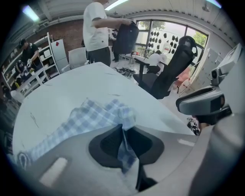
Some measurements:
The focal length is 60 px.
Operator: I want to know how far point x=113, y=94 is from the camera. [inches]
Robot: 6.8 inches
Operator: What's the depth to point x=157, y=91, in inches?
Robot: 24.5 inches
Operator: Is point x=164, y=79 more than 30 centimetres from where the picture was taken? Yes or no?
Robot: Yes
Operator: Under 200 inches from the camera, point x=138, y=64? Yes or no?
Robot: Yes
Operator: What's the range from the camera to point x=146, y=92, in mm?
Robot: 187 millimetres
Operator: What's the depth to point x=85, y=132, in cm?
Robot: 9.7 centimetres
